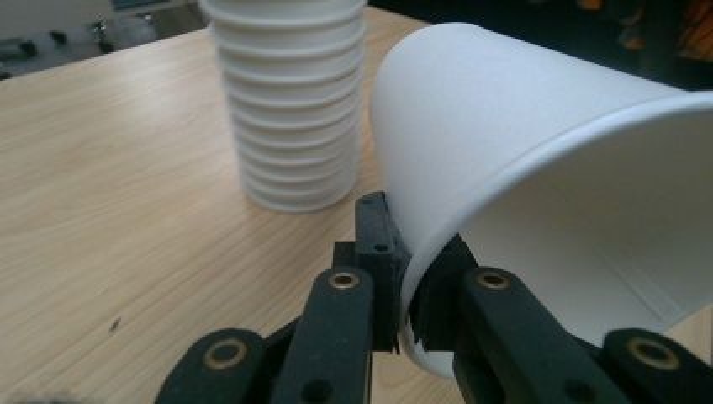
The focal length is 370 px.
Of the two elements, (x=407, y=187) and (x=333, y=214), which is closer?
(x=407, y=187)

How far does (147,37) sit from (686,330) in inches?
90.32

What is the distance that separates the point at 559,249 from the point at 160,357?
19.5 cm

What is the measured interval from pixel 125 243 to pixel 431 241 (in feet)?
0.743

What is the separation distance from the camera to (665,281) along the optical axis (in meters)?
0.112

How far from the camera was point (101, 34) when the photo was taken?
1.775m

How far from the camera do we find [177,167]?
0.287 m

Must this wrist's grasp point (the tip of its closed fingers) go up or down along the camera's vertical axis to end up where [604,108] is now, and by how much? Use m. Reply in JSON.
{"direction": "up", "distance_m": 0.023}

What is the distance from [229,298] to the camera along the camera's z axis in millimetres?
207

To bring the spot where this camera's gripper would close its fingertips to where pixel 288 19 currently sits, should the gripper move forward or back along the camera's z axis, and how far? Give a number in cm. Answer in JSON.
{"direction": "forward", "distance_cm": 6.0}

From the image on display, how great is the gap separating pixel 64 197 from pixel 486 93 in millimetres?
294

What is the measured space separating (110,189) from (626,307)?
1.018ft

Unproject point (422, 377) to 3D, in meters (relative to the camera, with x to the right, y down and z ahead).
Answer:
(0.033, 0.088, 0.182)

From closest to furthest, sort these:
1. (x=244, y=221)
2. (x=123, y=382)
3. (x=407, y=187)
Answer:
(x=407, y=187) → (x=123, y=382) → (x=244, y=221)

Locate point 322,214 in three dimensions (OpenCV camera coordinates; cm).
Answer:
(-2.5, 0.9, 25.9)

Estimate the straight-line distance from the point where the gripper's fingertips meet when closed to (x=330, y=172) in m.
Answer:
0.138

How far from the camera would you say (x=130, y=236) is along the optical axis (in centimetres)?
23.5

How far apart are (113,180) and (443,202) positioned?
0.282 meters

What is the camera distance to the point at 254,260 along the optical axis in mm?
227

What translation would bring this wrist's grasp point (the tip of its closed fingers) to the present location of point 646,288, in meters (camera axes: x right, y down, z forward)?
(0.086, 0.021, 0.005)

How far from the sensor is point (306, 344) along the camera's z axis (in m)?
0.057

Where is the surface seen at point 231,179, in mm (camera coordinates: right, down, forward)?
(-97, -18, 281)

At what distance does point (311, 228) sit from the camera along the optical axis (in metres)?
0.248

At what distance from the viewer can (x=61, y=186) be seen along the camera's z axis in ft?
0.867

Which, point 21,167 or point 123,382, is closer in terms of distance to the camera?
point 123,382

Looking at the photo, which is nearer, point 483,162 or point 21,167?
point 483,162

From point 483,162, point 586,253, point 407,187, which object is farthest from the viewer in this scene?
point 586,253
